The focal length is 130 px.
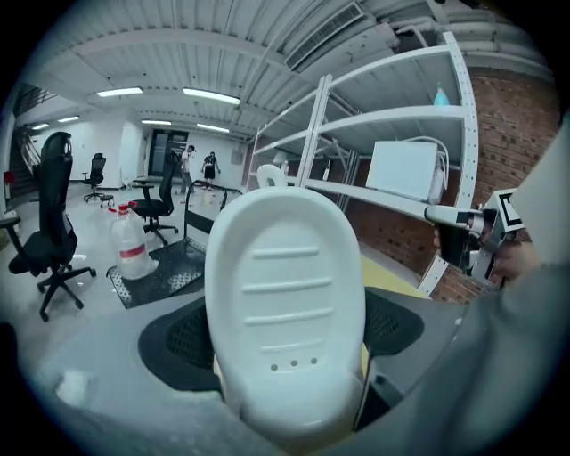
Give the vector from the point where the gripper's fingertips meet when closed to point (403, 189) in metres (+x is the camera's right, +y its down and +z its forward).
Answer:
(0.465, -0.194, 0.314)

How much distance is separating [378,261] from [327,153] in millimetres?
1198

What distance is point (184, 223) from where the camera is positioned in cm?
114.2

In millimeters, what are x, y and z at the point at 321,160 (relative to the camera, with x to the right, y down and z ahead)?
(473, -832, 1619)

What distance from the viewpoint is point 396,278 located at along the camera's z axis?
39.4cm

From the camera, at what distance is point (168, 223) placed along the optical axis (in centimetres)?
169.3

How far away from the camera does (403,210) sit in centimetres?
40.5

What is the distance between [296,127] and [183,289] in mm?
2261

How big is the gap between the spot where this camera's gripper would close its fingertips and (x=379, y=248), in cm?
122.4

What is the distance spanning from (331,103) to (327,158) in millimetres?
667

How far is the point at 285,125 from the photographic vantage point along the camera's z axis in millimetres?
1681

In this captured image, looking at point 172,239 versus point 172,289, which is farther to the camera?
point 172,239

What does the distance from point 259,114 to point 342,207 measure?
10.657 ft

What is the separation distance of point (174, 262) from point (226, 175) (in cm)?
510.8

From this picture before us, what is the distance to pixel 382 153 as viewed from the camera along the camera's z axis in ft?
1.61

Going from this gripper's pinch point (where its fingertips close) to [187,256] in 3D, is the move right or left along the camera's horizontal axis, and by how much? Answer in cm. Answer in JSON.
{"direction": "left", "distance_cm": 84.7}

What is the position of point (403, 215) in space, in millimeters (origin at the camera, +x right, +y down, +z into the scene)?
(935, -74, 856)

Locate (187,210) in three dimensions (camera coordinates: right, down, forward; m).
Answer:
(-0.937, -0.133, 1.121)

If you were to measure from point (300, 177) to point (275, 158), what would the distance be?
2.928 feet

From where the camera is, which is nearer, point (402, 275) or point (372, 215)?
point (402, 275)

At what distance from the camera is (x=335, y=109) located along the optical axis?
3.368ft

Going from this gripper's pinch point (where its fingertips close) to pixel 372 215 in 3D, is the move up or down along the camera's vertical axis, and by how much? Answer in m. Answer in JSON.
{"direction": "up", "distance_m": 0.137}

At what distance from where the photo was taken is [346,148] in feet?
3.48

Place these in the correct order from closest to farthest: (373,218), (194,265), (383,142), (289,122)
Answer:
(383,142), (194,265), (373,218), (289,122)

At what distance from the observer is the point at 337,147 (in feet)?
3.56

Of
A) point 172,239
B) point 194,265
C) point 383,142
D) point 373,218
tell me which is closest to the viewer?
point 383,142
